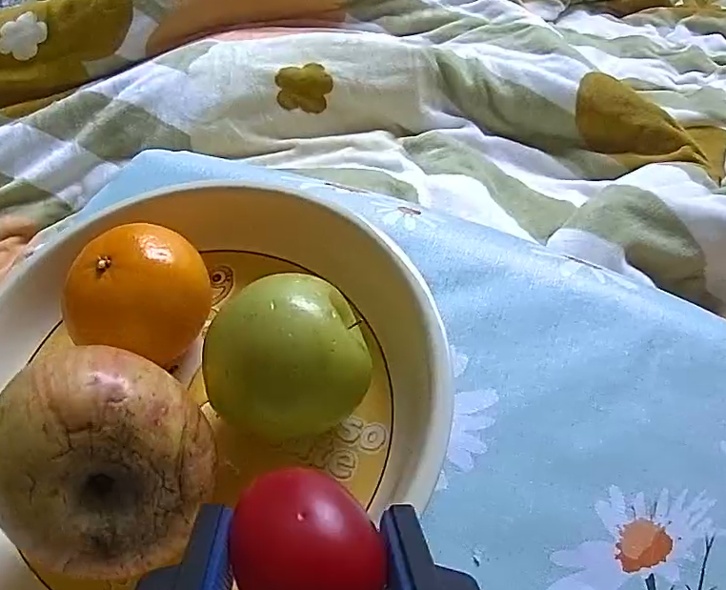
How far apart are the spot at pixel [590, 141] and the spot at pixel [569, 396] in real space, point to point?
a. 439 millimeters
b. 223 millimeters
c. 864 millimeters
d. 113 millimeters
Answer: a
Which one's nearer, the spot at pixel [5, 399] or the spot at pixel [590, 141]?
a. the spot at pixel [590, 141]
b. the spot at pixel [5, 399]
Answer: b
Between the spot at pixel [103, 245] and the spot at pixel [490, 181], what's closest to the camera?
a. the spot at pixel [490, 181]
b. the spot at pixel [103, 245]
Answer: b
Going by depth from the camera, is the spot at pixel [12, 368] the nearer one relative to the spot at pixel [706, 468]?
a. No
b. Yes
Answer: a
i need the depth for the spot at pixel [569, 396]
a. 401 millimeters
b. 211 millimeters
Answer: b
